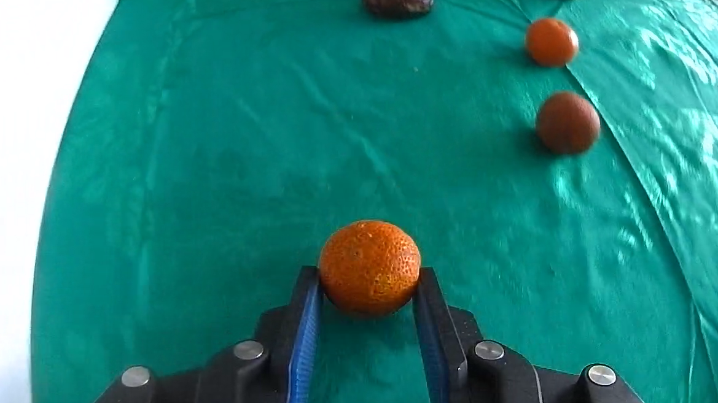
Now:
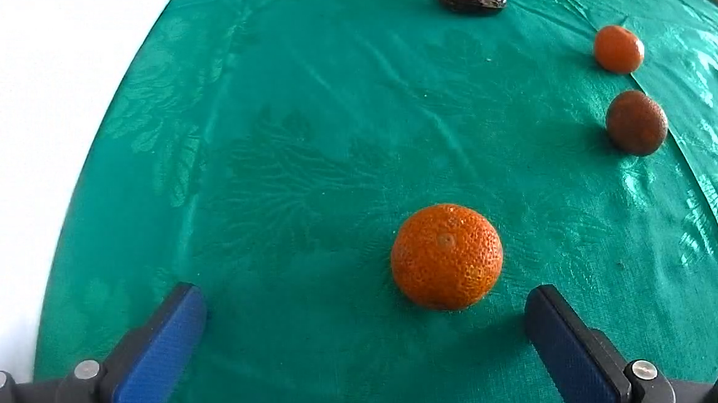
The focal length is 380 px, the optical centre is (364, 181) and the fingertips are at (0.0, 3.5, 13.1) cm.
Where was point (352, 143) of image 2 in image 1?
[284, 177]
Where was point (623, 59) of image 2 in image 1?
[555, 54]
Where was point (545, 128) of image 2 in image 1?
[473, 138]
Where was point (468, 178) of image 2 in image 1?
[396, 201]
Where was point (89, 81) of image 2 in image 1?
[35, 133]
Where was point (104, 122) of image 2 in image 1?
[54, 172]
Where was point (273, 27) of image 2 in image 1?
[203, 56]
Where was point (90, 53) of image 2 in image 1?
[32, 107]
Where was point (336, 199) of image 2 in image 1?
[272, 236]
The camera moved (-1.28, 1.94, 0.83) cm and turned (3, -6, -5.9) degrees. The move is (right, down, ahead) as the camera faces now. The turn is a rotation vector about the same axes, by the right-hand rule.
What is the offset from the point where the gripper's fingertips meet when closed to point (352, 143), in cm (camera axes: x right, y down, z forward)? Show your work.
Same point in image 1: (284, 177)
Lens distortion: small
With the camera's turn undone = (284, 177) rotated by (-3, 6, 5.9) degrees = (325, 191)
Parallax in y = 191 - 143 = 48 px
Pixels from centre = 191 - 181 = 10 px
Depth = (focal length × move down - pixels from centre × move ahead) / parallax = (380 × 1.94 - 10 × 0.83) / 48 = (737.2 - 8.3) / 48 = 728.9 / 48 = 15.2 cm
Right of the camera = (x - centre x) × depth / focal length = (352 - 364) × 15.2 / 380 = -0.5 cm
Down from the camera = (y - centre y) × depth / focal length = (143 - 181) × 15.2 / 380 = -1.5 cm
Offset = (right, down, depth) - fingertips = (-0.5, -1.5, 15.2) - (0.0, 3.5, 13.1) = (-0.5, -5.0, 2.1) cm
Between the fingers? no
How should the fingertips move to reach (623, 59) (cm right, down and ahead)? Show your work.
Same point in image 1: (555, 54)
Lens distortion: too large to triangulate
Depth ≈ 17.9 cm
Right of the camera ≈ 15.4 cm
Down from the camera ≈ -7.3 cm
Offset = (right, down, depth) - fingertips = (15.4, -7.3, 17.9) - (0.0, 3.5, 13.1) = (15.4, -10.8, 4.8) cm
Between the fingers? no
